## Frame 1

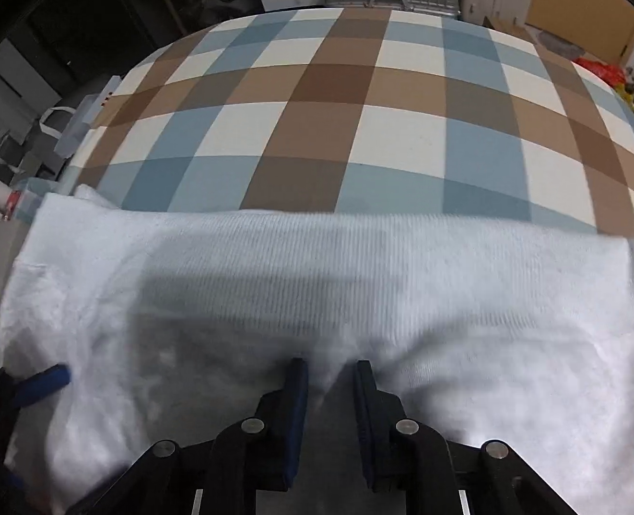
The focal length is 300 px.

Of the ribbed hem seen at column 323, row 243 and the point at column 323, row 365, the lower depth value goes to the point at column 323, row 365.
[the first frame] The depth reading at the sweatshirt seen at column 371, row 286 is 0.11 m.
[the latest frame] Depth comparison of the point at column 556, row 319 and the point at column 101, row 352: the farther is the point at column 101, row 352.
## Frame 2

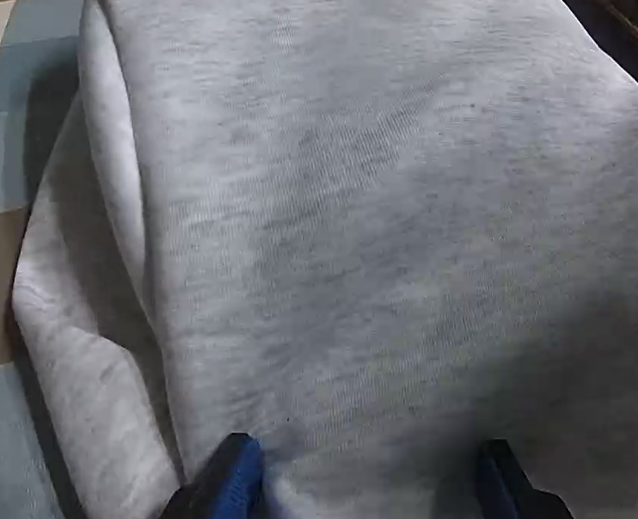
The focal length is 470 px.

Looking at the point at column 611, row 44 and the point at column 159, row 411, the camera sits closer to the point at column 159, row 411.
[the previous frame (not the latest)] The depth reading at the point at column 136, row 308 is 0.13 m.
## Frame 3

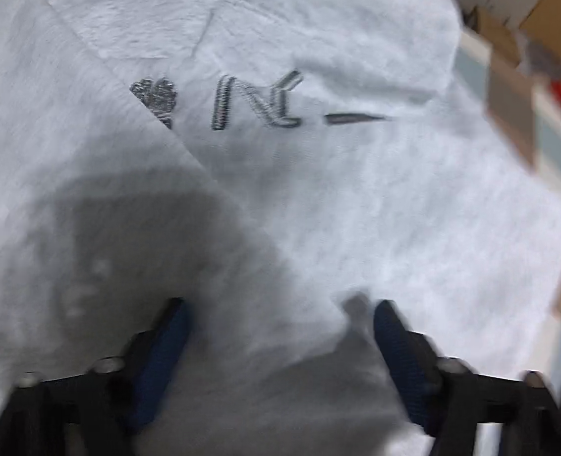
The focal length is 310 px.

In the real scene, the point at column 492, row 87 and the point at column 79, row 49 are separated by 0.29 m, point to point.
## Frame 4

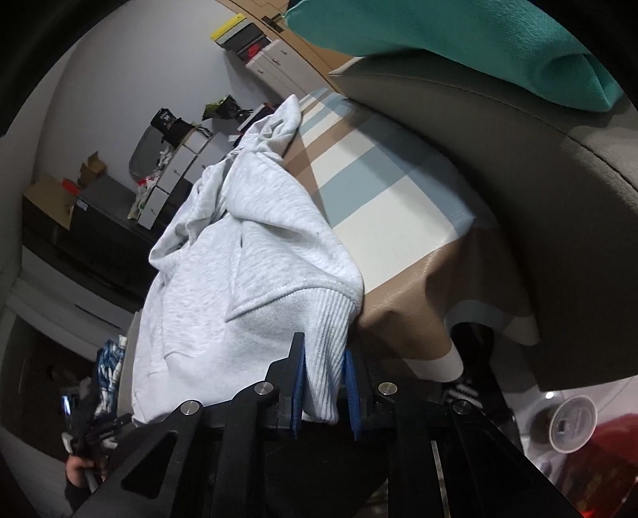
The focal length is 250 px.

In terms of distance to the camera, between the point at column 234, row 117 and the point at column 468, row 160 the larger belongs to the point at column 234, row 117.
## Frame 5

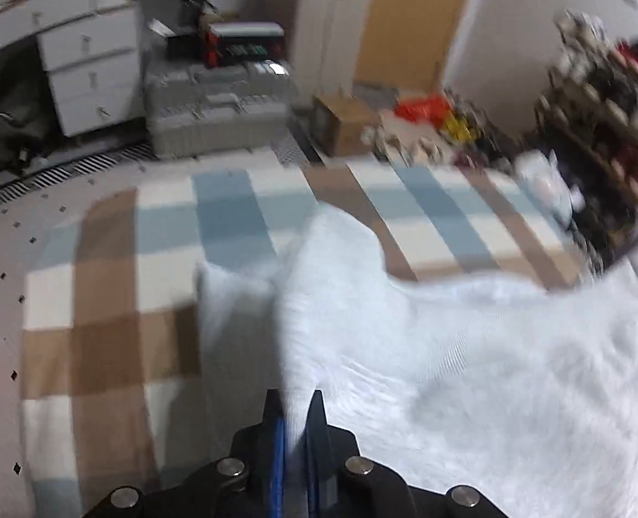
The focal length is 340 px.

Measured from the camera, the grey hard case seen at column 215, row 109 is 0.95 m away.
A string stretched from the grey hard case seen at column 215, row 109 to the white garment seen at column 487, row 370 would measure 1.01 m.
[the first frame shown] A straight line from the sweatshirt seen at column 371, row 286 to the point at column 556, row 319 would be 0.09 m long.
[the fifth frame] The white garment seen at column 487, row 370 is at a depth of 0.21 m.
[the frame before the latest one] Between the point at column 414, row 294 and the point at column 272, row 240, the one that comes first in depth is the point at column 414, row 294.
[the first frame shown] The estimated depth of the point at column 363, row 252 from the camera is 0.12 m.
